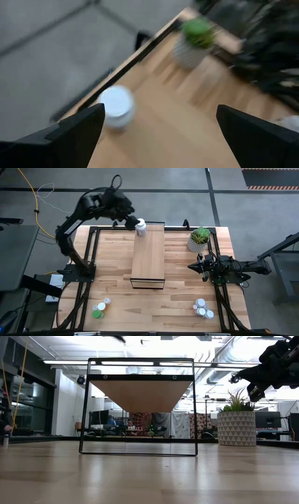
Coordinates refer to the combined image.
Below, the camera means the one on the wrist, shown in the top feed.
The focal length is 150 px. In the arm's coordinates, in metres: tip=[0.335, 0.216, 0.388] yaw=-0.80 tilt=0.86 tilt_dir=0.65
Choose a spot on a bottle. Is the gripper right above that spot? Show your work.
Bottle: pixel (116, 107)
Where the gripper would land: (139, 149)
Gap right in the picture ~ -0.045 m
Gap up in the picture ~ 0.046 m
Picture right, in the arm's axes = (cos(yaw), sin(yaw)) = (cos(-0.80), sin(-0.80)) = (0.697, -0.717)
Picture up, in the arm's axes = (-sin(yaw), cos(yaw)) = (0.717, 0.697)
Move = gap right * picture right + gap up * picture up = -0.045 * (0.697, -0.717) + 0.046 * (0.717, 0.697) = (0.002, 0.064) m
New position = tip + move = (0.335, 0.216) + (0.002, 0.064) = (0.337, 0.280) m
Distance to move = sqrt(0.002**2 + 0.064**2) = 0.064 m
Lined up (within 0.02 m)? 0.064 >= 0.02, so no
